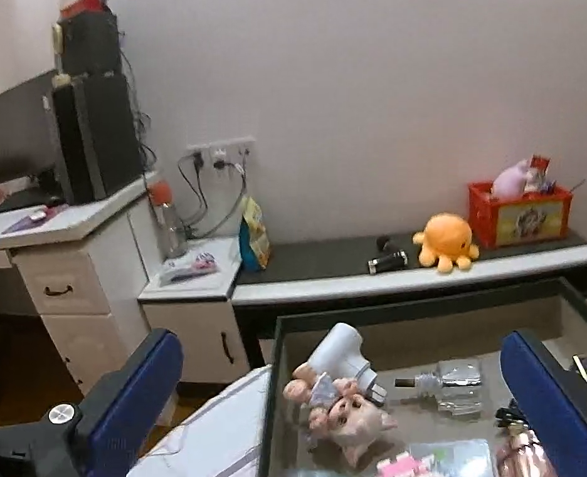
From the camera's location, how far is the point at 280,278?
1.158 meters

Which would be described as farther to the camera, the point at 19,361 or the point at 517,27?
the point at 19,361

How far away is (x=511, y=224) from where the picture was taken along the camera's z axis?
1.083m

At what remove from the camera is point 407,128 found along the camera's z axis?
1.210 m

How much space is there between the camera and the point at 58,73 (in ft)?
3.107

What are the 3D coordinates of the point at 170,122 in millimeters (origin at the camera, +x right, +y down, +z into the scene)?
(-437, -398, 1267)

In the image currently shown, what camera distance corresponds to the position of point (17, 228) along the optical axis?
932 millimetres

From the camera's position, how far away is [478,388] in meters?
0.279

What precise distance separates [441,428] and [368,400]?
63mm

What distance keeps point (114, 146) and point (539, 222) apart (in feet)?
4.515

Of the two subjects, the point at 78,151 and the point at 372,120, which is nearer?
the point at 78,151

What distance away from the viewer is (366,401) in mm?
261

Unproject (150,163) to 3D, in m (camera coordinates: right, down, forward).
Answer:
(-0.525, -0.263, 1.323)

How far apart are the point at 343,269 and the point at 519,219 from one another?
1.920 feet

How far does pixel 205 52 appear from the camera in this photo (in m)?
1.165

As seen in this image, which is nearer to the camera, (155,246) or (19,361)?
(155,246)

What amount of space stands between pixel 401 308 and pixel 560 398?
0.870ft

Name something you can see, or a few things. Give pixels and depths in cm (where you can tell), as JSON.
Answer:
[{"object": "dark-rimmed storage box", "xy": [269, 442], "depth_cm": 22.4}, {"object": "white desk", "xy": [33, 239], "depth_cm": 87.2}, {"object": "white hair dryer", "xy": [343, 351], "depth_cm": 28.9}, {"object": "small doll", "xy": [340, 402], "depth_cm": 25.5}, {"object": "glass bottle", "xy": [451, 386]}]
